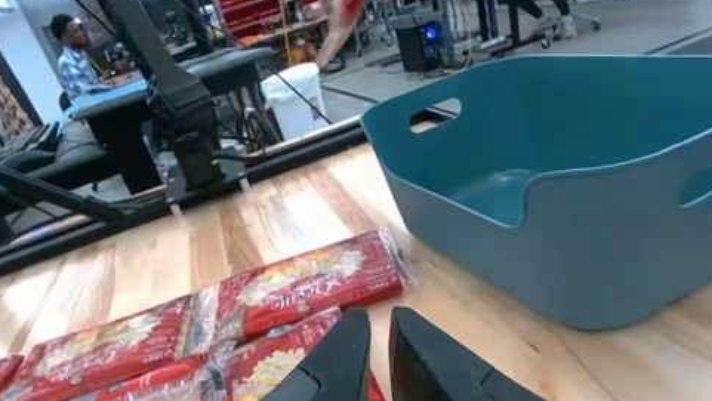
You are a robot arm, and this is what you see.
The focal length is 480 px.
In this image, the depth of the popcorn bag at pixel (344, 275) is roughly 0.408 m.
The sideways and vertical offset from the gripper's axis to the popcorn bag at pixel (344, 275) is 0.001 m left and 0.111 m down.
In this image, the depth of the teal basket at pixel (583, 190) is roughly 0.235 m.
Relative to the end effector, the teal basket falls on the right.
